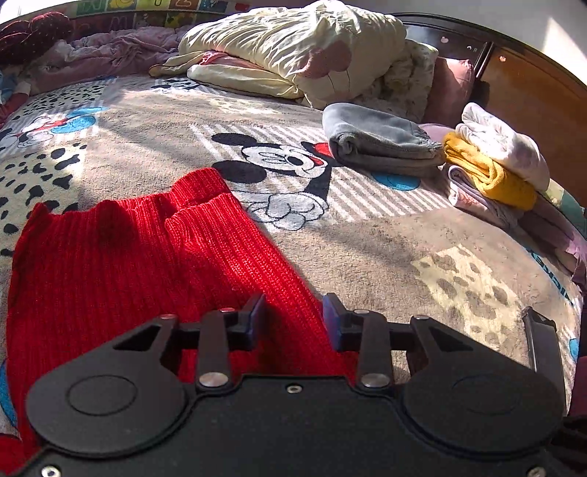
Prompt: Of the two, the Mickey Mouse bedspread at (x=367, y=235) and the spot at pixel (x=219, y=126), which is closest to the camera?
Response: The Mickey Mouse bedspread at (x=367, y=235).

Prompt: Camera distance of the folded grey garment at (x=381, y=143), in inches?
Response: 17 in.

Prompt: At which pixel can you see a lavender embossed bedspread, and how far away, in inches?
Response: I don't see a lavender embossed bedspread.

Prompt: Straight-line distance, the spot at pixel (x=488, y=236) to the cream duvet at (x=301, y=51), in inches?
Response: 25 in.

